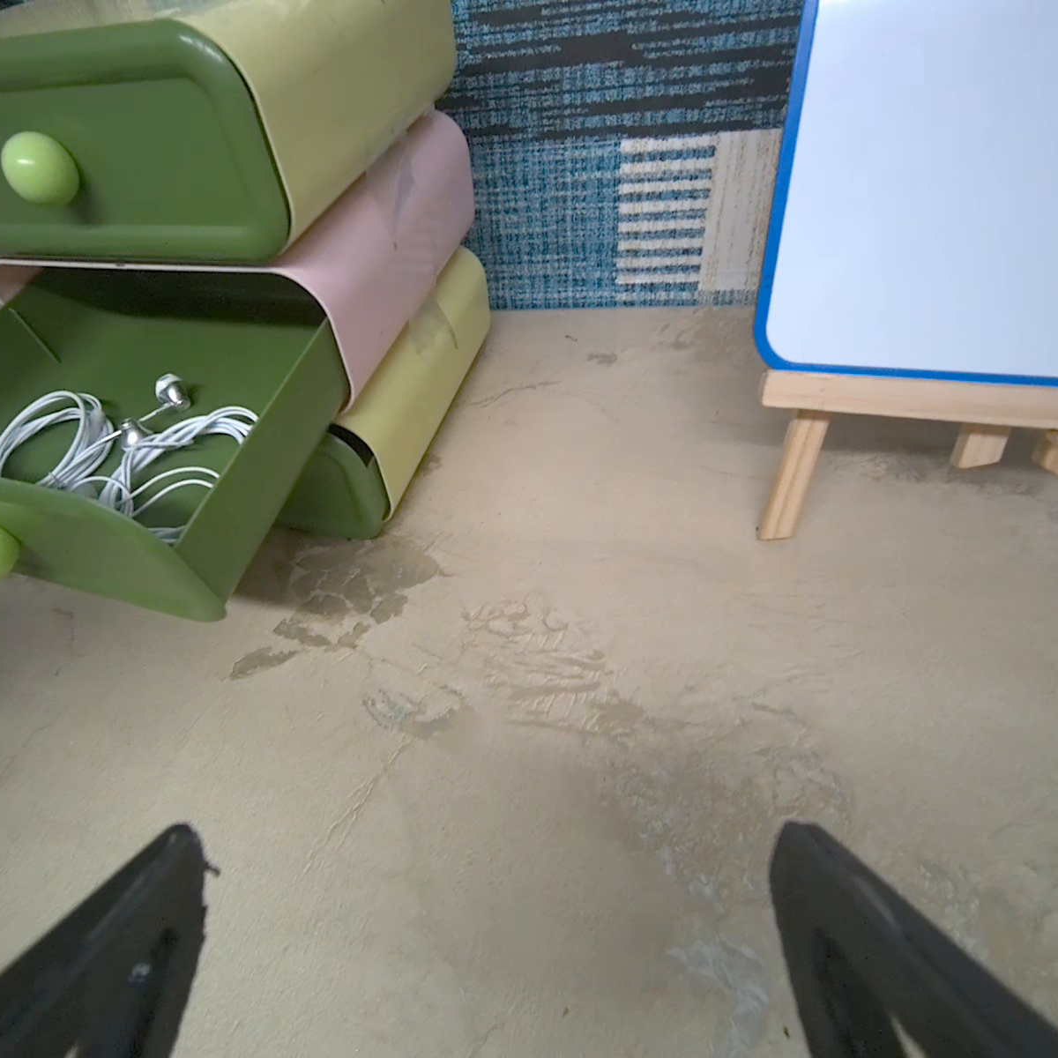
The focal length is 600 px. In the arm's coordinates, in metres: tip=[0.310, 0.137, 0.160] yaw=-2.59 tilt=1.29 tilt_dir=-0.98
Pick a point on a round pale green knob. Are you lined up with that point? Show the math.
Round pale green knob: at (39, 167)
Spot straight below the gripper: (545, 1044)
Gap right in the picture ≈ -0.173 m
Gap up in the picture ≈ 0.219 m
Picture right, in the arm's axes = (cos(yaw), sin(yaw)) = (cos(-2.59), sin(-2.59)) = (-0.852, -0.524)
Picture up, in the arm's axes = (-sin(yaw), cos(yaw)) = (0.524, -0.852)
Move = gap right · picture right + gap up · picture up = -0.173 · (-0.852, -0.524) + 0.219 · (0.524, -0.852) = (0.262, -0.096) m
New position = tip + move = (0.310, 0.137) + (0.262, -0.096) = (0.572, 0.041) m
Distance to move = √(0.262² + (-0.096)²) = 0.279 m
Lined up (within 0.02 m)? 0.279 ≥ 0.02, so no
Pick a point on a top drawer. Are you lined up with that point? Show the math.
Top drawer: at (104, 130)
Spot straight below the gripper: (545, 1044)
Gap right in the picture ≈ -0.144 m
Gap up in the picture ≈ 0.224 m
Picture right, in the arm's axes = (cos(yaw), sin(yaw)) = (cos(-2.59), sin(-2.59)) = (-0.852, -0.524)
Picture up, in the arm's axes = (-sin(yaw), cos(yaw)) = (0.524, -0.852)
Move = gap right · picture right + gap up · picture up = -0.144 · (-0.852, -0.524) + 0.224 · (0.524, -0.852) = (0.240, -0.115) m
New position = tip + move = (0.310, 0.137) + (0.240, -0.115) = (0.550, 0.022) m
Distance to move = √(0.240² + (-0.115)²) = 0.266 m
Lined up (within 0.02 m)? 0.266 ≥ 0.02, so no
